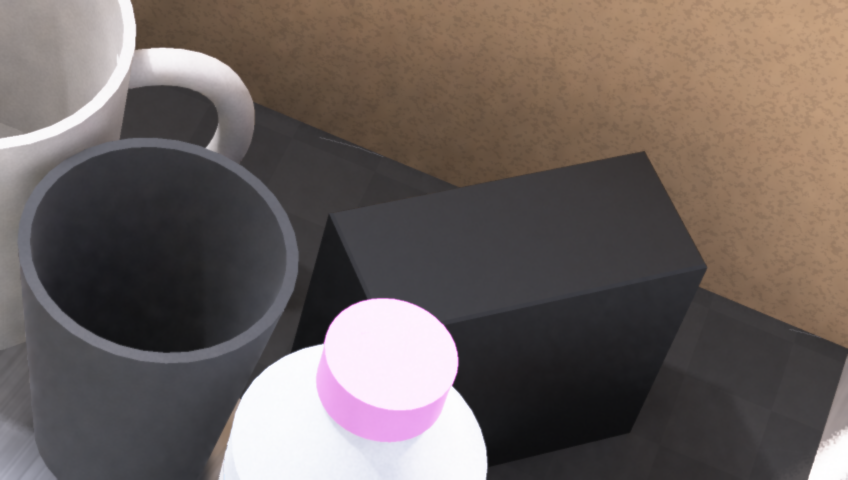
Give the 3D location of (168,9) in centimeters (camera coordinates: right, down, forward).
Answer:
(-7.5, -6.8, 77.3)

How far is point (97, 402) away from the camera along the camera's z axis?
647 millimetres

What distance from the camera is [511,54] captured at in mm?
737

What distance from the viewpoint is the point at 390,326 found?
1.926ft

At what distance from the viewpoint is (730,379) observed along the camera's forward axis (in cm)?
76.1

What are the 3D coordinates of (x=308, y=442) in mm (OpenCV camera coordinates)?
(-26, 46, 591)

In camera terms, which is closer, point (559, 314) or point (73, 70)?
point (559, 314)

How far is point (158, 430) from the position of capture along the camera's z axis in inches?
25.88

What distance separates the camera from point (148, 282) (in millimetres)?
699

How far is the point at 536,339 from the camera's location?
26.62 inches

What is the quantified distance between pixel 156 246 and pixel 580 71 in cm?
13.1

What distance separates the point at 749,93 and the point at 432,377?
17.5cm

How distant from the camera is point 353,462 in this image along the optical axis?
58.7cm

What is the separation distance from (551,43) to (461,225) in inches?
3.17

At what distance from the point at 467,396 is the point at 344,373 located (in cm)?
11.4

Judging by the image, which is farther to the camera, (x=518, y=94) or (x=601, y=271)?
(x=518, y=94)

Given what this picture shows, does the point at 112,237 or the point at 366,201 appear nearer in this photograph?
the point at 112,237
